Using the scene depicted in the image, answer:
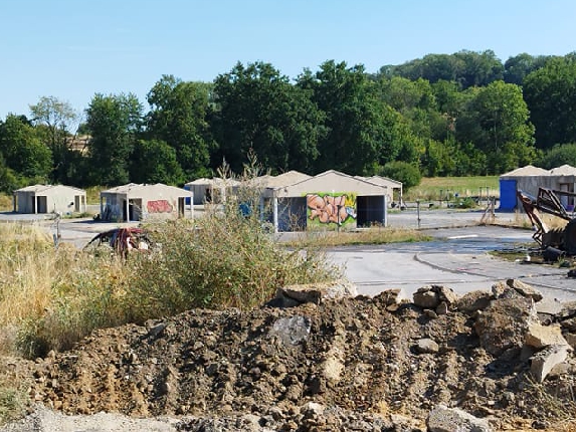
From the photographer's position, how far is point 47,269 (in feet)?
47.8

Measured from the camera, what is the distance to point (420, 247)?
3193 centimetres

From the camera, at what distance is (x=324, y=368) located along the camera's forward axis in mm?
8266

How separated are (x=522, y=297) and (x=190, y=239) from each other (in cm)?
471

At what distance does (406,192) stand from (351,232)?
3979 cm

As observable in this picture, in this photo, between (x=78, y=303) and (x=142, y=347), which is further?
(x=78, y=303)

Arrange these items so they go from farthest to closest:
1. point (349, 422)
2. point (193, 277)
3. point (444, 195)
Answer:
point (444, 195)
point (193, 277)
point (349, 422)

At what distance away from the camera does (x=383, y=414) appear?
7.57 metres

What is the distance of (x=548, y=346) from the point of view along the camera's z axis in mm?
8017

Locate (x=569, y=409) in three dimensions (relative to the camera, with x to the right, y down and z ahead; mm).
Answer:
(2641, 1816, 7244)

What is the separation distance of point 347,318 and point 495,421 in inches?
94.0

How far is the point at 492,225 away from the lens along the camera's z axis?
1688 inches

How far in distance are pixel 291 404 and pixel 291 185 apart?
36.2 m

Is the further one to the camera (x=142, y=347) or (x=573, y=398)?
(x=142, y=347)

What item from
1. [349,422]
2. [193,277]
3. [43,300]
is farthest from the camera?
[43,300]

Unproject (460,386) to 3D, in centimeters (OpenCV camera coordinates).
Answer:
(178, 176, 795)

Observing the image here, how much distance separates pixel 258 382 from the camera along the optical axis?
830 centimetres

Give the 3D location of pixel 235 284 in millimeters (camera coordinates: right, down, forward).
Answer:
(-731, 963, 10789)

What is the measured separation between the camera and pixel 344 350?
866 cm

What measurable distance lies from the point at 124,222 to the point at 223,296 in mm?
46160

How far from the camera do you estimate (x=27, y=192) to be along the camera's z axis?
231 ft

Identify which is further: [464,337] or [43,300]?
[43,300]

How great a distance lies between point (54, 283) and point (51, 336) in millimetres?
3515
